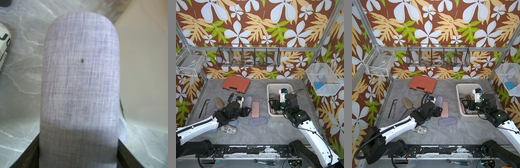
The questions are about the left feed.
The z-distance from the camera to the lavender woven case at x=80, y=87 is 0.06 m.
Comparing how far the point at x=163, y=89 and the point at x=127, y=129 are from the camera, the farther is the point at x=127, y=129.
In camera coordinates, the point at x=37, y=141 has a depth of 0.07 m.
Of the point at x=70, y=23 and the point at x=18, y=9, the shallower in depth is the point at x=70, y=23.
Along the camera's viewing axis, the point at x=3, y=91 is 0.16 m out.
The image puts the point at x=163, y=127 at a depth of 0.20 m.
